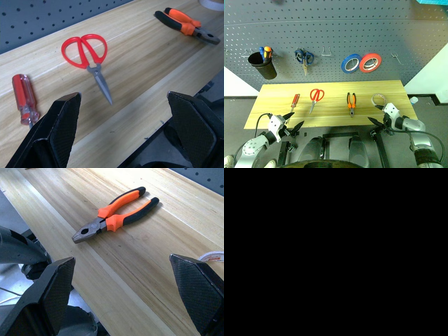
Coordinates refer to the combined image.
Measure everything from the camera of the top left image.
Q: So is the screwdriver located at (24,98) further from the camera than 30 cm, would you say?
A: nope
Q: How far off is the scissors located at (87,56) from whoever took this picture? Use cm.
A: That's 27.0 cm.
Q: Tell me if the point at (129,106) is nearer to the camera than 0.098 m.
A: nope
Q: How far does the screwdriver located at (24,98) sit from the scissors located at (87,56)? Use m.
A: Just about 0.132 m.
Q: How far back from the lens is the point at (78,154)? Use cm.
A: About 17.2 cm.
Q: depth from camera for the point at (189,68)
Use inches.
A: The camera is 9.7 in from the point at (189,68).
